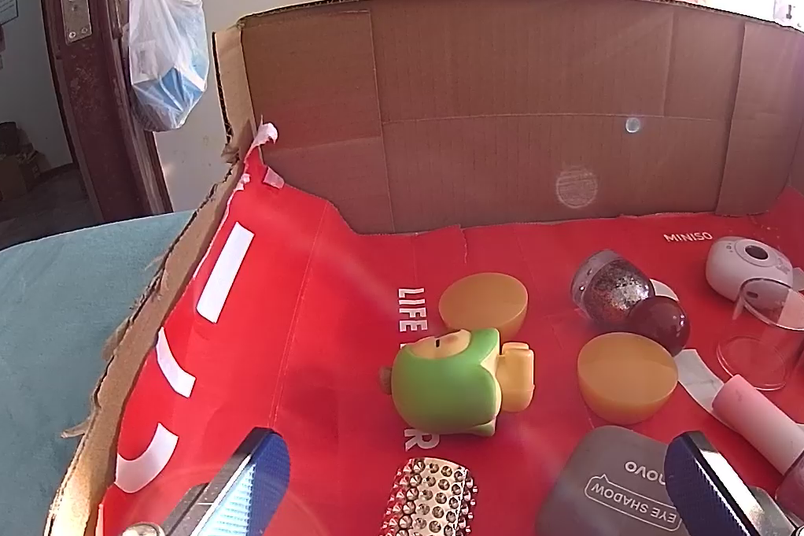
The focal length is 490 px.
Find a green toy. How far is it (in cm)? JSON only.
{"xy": [454, 381], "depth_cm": 14.5}
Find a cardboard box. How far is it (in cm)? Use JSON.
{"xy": [437, 107], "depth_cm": 23.8}
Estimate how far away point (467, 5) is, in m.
0.207
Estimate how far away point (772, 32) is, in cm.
21.9
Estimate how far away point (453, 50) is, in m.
0.221
